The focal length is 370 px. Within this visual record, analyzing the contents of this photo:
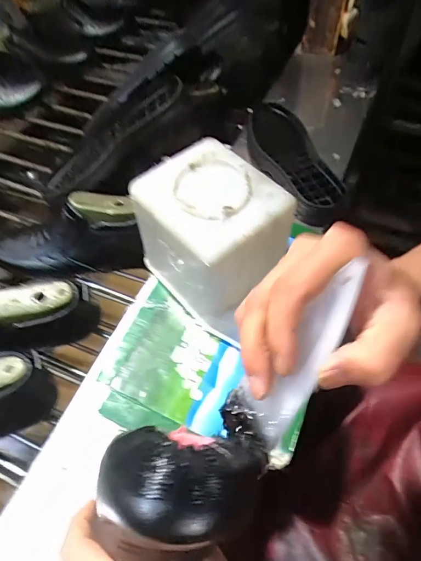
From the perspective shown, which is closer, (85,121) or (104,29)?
(85,121)

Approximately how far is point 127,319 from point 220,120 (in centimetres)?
52.0

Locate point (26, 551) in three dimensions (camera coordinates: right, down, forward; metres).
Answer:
(-0.191, 0.281, 0.385)

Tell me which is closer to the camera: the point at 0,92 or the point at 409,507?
the point at 409,507

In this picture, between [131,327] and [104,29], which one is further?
[104,29]

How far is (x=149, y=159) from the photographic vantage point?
2.036 feet

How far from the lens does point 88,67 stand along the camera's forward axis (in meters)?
1.062

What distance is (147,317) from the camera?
0.504 meters

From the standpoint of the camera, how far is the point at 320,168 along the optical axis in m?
0.616

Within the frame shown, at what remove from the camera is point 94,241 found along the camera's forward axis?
1.816 ft

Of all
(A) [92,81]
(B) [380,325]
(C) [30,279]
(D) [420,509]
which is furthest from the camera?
(A) [92,81]

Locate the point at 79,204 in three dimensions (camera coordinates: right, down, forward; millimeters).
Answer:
(-186, -108, 529)

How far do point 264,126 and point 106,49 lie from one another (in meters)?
0.770

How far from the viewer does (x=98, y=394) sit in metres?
0.448

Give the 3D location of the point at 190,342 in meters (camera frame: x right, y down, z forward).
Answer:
(-0.026, 0.081, 0.485)

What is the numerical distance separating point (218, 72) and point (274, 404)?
83.7 centimetres

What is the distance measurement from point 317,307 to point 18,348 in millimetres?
452

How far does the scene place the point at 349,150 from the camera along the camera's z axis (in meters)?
1.095

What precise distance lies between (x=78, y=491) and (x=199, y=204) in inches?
13.35

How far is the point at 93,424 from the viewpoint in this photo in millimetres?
437

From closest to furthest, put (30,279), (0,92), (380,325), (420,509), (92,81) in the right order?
(380,325) → (420,509) → (30,279) → (0,92) → (92,81)

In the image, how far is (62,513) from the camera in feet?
1.300

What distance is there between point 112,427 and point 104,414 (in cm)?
1.7
